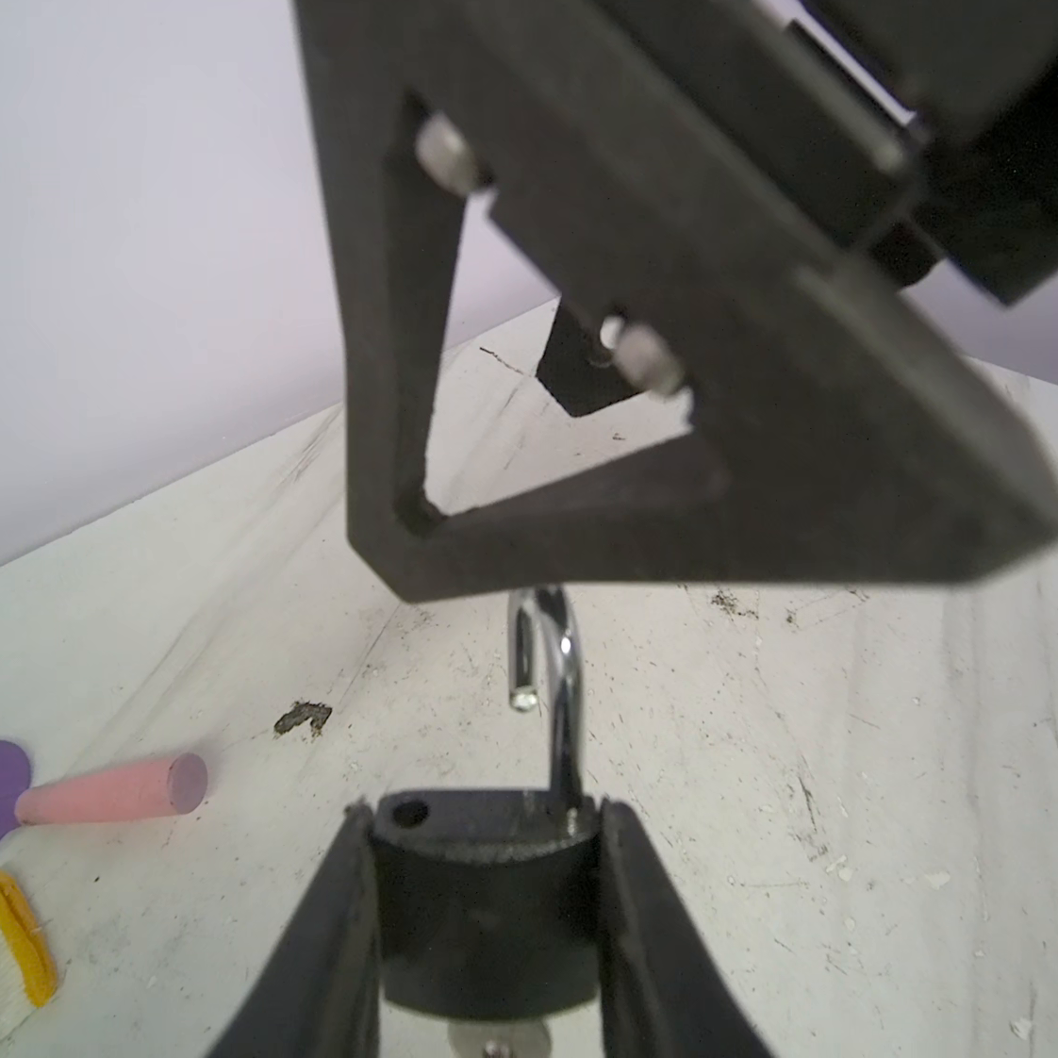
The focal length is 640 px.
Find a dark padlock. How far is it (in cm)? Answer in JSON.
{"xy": [487, 859], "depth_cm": 8.5}
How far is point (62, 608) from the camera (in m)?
0.442
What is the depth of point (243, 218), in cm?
50.6
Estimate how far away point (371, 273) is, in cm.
6.3
